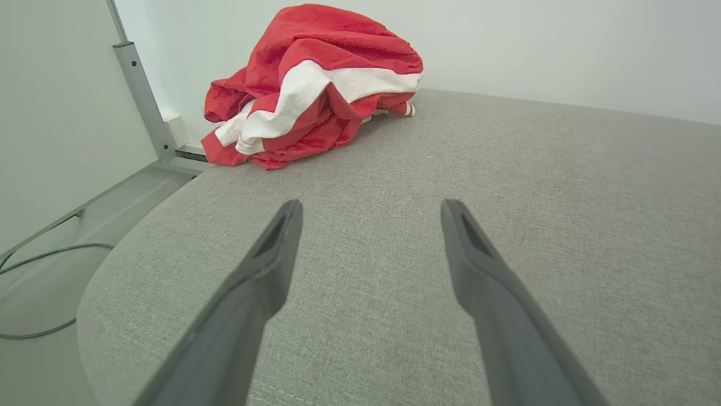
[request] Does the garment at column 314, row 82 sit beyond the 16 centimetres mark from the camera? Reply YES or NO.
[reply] YES
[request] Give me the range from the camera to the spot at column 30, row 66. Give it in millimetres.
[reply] 631 millimetres
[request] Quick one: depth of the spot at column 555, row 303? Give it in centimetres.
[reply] 22 centimetres
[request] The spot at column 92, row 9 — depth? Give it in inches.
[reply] 28 inches
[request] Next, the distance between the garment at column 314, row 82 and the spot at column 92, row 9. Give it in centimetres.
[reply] 73 centimetres
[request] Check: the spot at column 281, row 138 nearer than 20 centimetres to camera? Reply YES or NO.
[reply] NO
